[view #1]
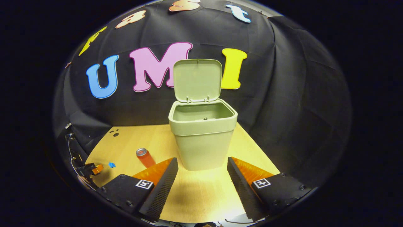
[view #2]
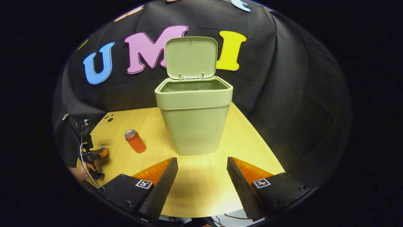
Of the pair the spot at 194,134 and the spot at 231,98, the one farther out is the spot at 194,134.
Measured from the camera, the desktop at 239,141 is 43.8 cm away.
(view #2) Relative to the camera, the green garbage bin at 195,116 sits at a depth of 25.4 cm.
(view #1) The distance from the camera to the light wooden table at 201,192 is 27.7 cm.
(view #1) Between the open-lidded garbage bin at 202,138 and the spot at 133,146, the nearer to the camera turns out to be the open-lidded garbage bin at 202,138.
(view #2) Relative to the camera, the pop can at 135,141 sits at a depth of 32.5 cm.
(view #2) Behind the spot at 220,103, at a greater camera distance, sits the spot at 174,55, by 6.4 cm.
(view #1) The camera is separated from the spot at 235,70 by 54.4 cm.
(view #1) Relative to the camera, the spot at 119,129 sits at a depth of 67.0 cm.
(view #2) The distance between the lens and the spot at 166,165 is 11.6 cm.
